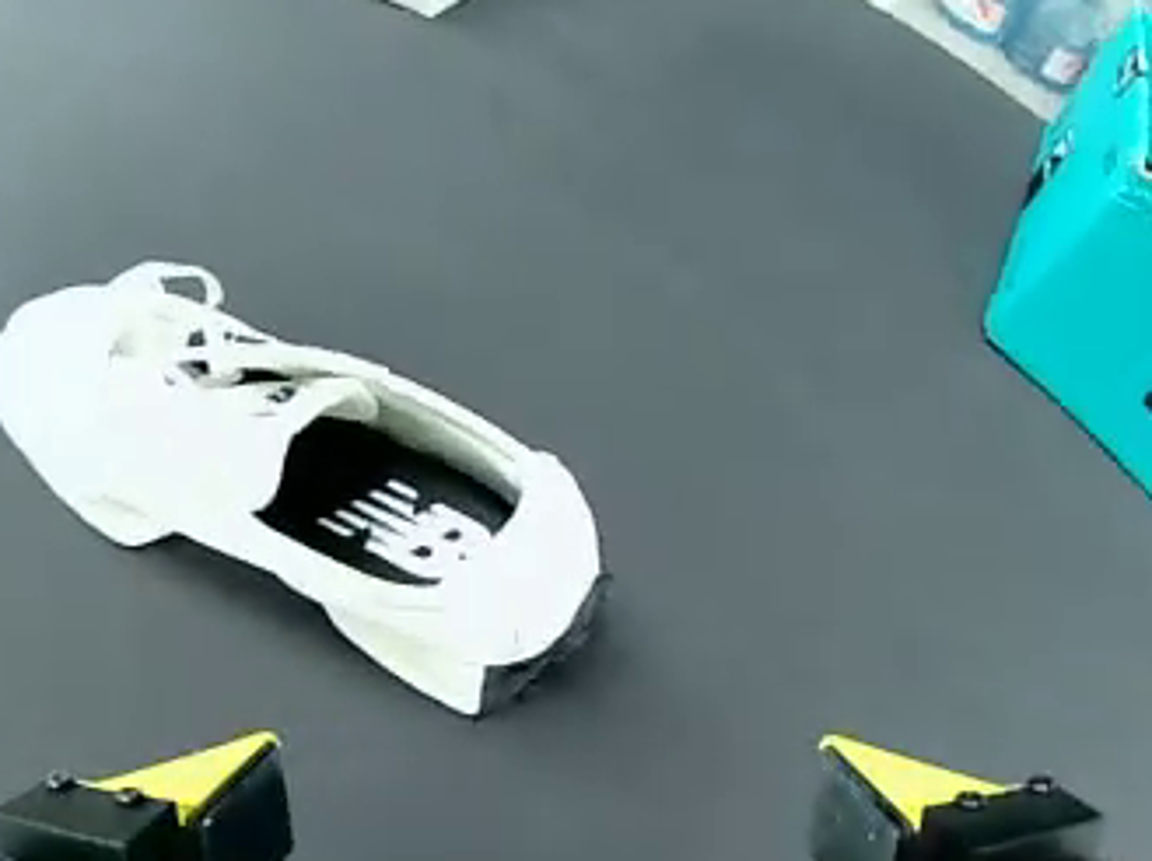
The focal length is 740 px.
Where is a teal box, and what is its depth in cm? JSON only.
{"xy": [1125, 320], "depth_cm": 28.9}
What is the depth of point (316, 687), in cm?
27.8
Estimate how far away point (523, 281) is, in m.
0.35
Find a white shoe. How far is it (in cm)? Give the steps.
Pixel: (155, 425)
Endpoints: (249, 563), (355, 362)
Apparent span = √((355 - 249)² + (563 - 362)²) = 227 px
True span ≈ 7.1 cm
Distance from the camera = focal length · true span / apparent span = 740 · 7.1 / 227 = 23.1 cm
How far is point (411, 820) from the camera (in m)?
0.26
